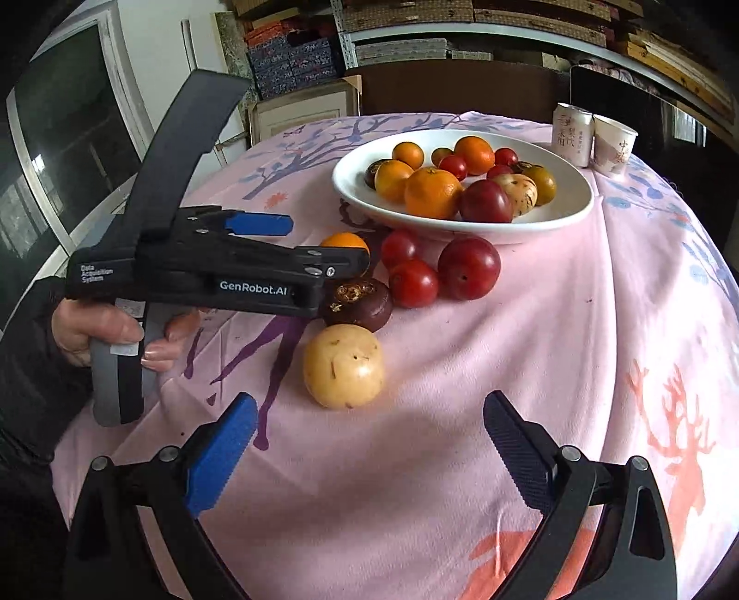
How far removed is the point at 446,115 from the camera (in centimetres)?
45.4

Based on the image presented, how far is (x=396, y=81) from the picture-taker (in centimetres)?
87.9

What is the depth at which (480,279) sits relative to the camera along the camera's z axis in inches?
5.95

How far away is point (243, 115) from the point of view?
3.770 feet

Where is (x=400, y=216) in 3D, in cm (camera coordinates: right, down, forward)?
(1.9, -6.3, 17.5)

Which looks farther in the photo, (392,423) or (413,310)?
(413,310)

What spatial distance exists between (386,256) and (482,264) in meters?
0.064

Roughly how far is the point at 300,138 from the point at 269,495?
2.021 ft

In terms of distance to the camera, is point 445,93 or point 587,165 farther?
point 445,93

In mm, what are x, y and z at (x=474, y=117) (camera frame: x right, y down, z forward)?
(208, -403, 449)

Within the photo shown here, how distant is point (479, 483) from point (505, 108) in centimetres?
119.9

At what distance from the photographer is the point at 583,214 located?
0.514 ft

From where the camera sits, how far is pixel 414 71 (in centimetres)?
82.0

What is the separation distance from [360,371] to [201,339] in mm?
139

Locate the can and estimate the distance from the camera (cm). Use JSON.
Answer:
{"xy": [572, 134], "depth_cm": 25.2}

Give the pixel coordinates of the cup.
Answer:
(613, 144)

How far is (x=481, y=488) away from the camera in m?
0.099

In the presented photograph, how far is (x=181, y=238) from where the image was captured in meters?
0.102

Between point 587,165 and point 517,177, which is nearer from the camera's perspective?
point 517,177

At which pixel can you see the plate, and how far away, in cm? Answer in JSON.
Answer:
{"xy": [462, 226], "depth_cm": 16.0}
